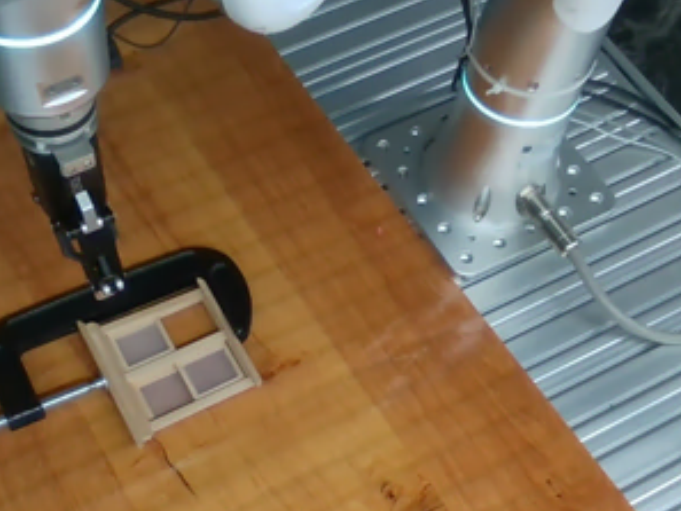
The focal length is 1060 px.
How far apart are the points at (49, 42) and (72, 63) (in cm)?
2.5
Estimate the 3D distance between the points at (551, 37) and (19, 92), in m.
0.519
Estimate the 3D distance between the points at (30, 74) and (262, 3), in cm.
17.3
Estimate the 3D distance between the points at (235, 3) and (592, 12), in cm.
46.0
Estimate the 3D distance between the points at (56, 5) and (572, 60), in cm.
55.3
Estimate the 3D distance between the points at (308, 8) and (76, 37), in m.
0.156
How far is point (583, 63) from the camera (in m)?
1.022
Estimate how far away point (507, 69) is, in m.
1.031
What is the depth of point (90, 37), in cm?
71.6
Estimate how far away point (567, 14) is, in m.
0.949
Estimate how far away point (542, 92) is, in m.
1.042
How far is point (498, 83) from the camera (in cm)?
105.1
